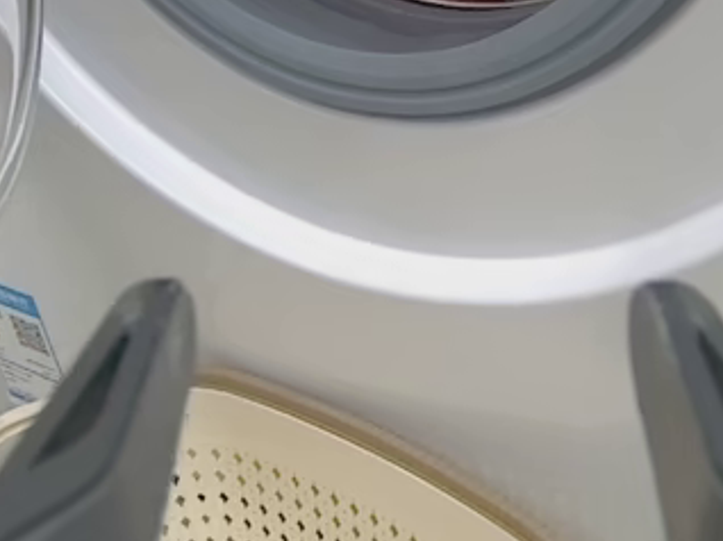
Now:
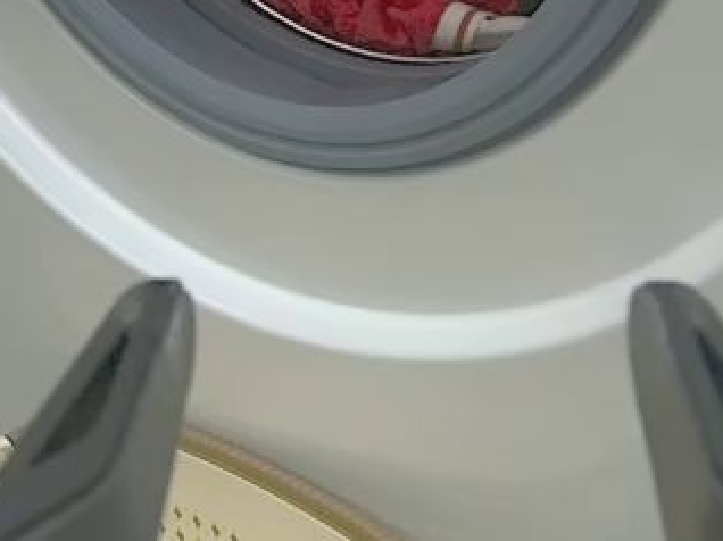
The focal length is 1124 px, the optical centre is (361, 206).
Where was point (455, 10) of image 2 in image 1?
out of view
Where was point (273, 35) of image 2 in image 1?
out of view
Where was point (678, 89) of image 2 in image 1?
out of view
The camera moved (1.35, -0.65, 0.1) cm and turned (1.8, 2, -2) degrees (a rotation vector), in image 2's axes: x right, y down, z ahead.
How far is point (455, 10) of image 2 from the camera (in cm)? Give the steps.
Match in image 1: out of view, so can't triangulate
Estimated depth ≈ 44.3 cm
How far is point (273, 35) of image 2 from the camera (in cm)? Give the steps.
Match in image 1: out of view, so can't triangulate
Estimated depth ≈ 48.0 cm
